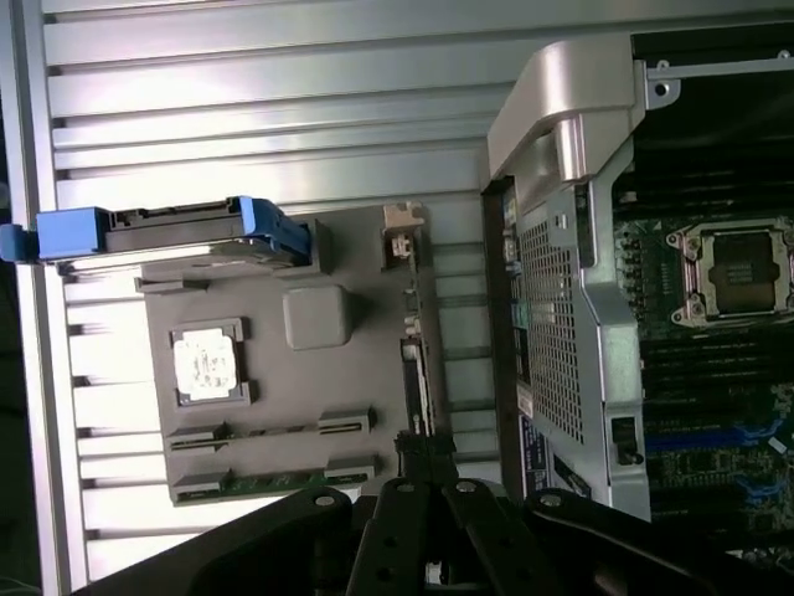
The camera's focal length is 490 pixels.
### Can you tell how far the blue bracket @ (266,220) is from the camera?
8 inches.

### width check, the silver processor chip @ (205,363) vs 3 inches: is it wider
(Y/N)
N.

